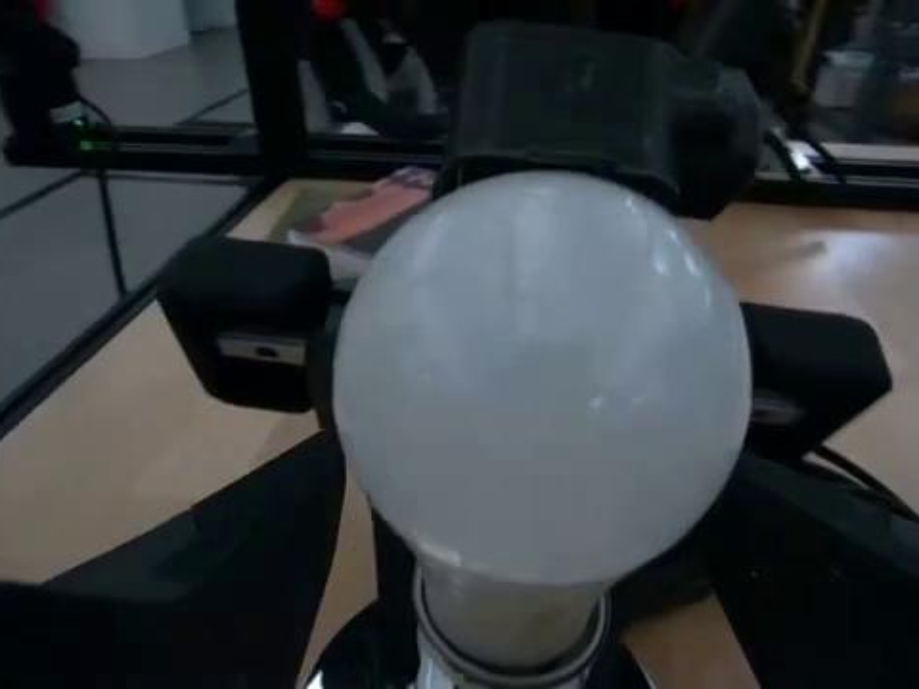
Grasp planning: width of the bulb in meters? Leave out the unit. 0.050
